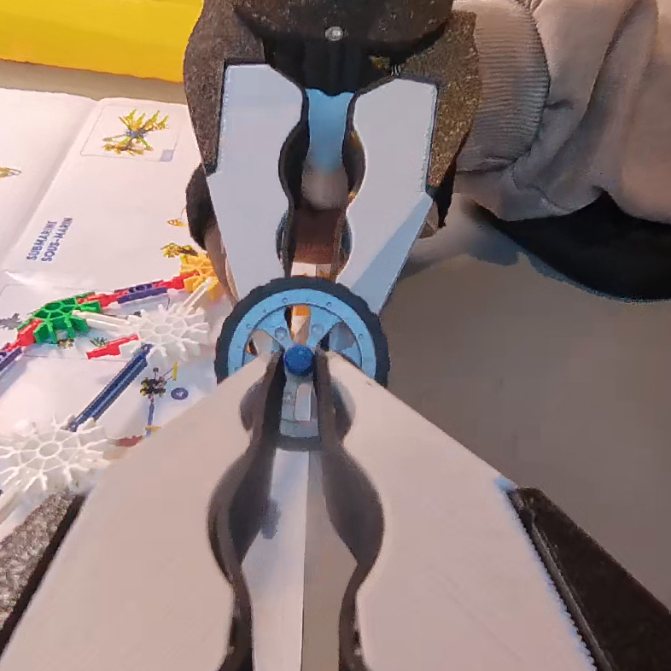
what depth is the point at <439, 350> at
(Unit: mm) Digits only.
304
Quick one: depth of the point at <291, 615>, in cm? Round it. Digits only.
20
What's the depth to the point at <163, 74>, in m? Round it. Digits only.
0.49
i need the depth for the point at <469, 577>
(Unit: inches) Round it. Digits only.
3
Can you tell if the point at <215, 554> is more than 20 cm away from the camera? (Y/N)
N
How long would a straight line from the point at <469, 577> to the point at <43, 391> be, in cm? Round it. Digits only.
23
